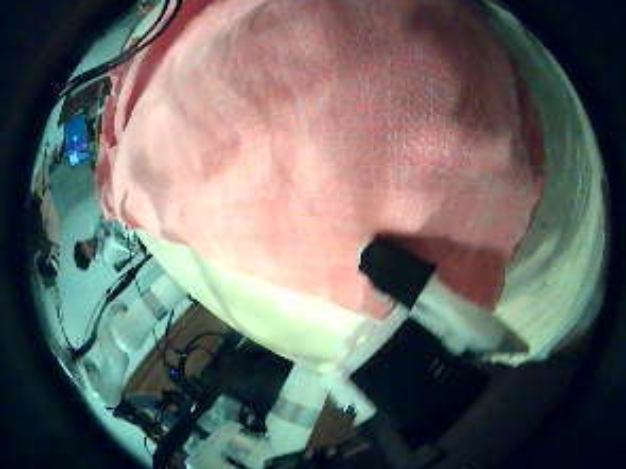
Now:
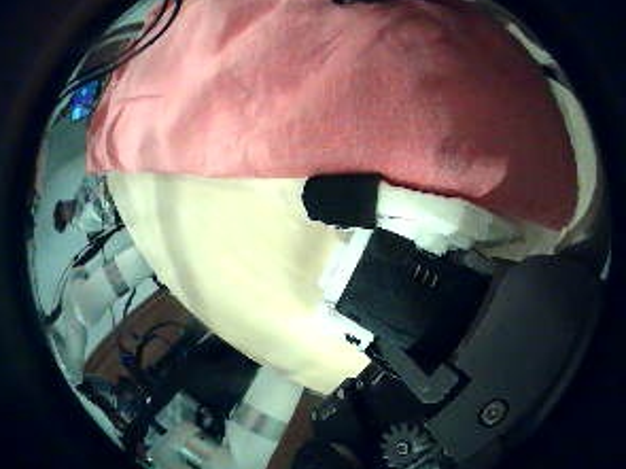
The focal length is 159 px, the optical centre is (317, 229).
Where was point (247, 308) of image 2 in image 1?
[273, 320]
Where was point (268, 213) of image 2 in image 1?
[273, 263]
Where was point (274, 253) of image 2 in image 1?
[284, 287]
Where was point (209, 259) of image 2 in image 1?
[237, 288]
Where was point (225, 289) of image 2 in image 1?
[255, 308]
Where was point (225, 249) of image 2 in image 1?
[249, 283]
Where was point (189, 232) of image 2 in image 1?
[218, 270]
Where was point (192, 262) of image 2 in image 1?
[224, 289]
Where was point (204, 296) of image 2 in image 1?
[238, 312]
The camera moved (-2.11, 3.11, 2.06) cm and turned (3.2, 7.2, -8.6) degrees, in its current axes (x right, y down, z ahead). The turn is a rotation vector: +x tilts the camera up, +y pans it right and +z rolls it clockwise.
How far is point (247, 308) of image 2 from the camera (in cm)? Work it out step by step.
In image 1: (273, 320)
Lens distortion: too large to triangulate
Estimated depth ≈ 12.7 cm
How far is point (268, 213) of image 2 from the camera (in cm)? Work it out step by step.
In image 1: (273, 263)
Lens distortion: small
Corrected for the turn = (273, 263) rotated by (-3.2, -7.2, 8.6) degrees = (244, 265)
Parallax in y = 265 - 213 = 52 px
Pixels from centre = 265 - 229 = 36 px
Depth = (focal length * move down - pixels from centre * move ahead) / parallax = (159 * 3.11 - 36 * 2.06) / 52 = (494.49 - 74.16) / 52 = 420.33 / 52 = 8.1 cm
